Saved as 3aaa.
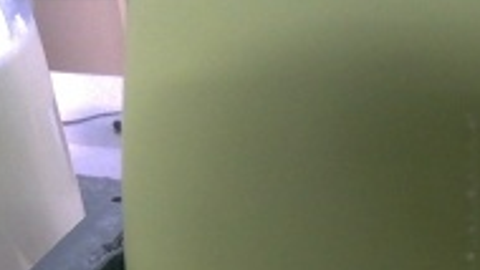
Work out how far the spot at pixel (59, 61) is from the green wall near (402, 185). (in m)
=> 1.812 m
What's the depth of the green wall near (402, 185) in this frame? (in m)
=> 0.050 m
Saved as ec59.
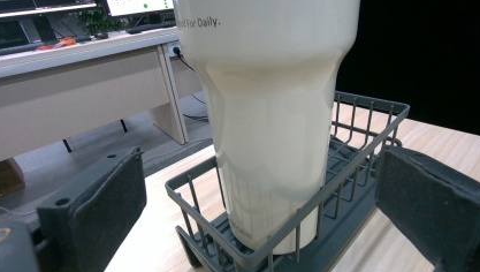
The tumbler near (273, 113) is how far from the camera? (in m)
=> 0.130 m
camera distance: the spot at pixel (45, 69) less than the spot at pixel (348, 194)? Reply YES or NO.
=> NO
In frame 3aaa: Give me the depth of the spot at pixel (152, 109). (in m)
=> 0.060 m
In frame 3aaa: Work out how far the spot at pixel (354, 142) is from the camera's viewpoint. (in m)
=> 0.050 m
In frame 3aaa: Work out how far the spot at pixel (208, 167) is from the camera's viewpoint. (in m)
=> 0.056 m
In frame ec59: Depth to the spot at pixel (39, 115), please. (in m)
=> 1.161 m
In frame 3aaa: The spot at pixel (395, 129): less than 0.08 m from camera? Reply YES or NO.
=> YES
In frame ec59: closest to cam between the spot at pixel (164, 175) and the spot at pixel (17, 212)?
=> the spot at pixel (164, 175)
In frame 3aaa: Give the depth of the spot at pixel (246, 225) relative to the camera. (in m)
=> 0.056 m
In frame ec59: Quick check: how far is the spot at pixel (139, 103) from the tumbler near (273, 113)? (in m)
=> 1.455 m
